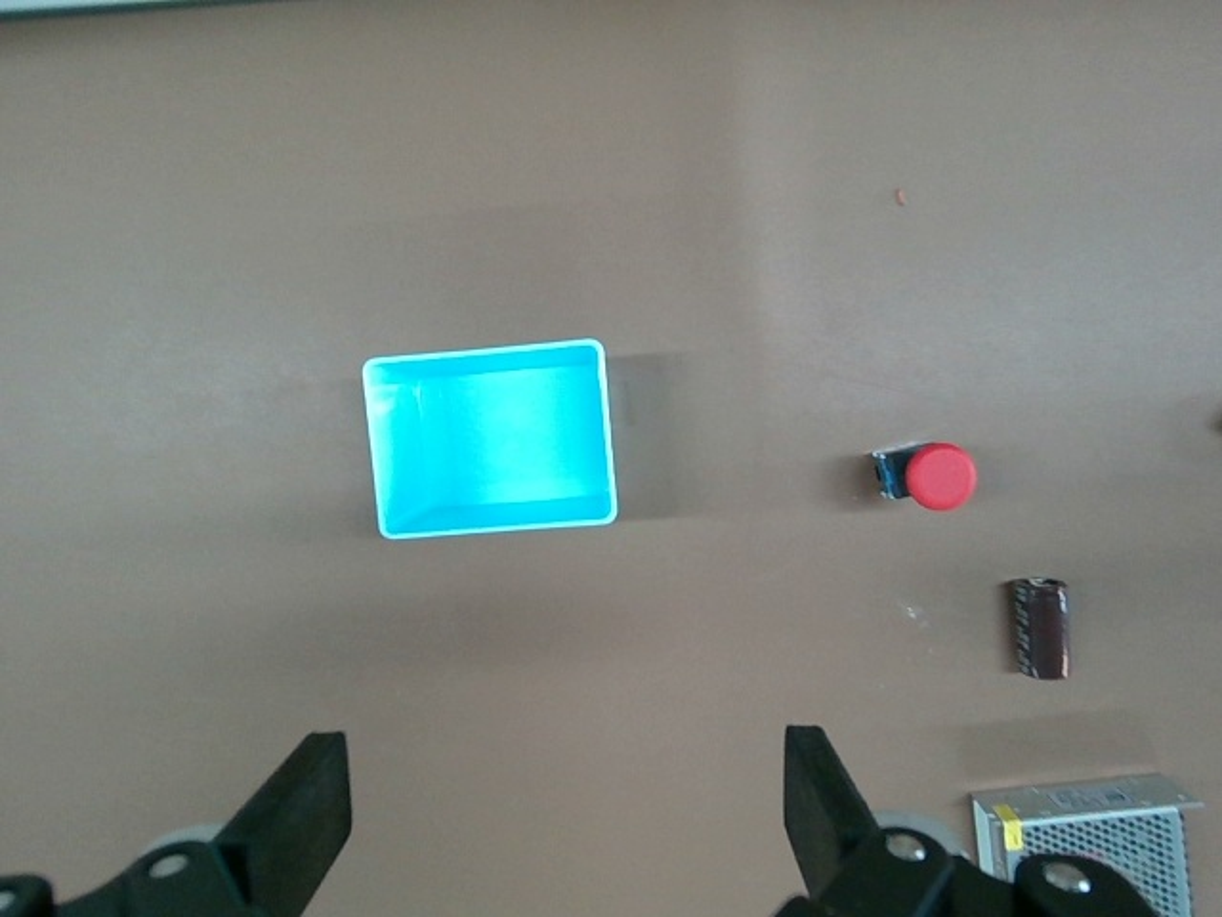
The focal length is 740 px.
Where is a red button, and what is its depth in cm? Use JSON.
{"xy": [940, 476], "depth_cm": 41.2}
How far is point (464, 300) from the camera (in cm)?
50.1
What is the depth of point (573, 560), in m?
0.511
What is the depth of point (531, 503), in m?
0.504
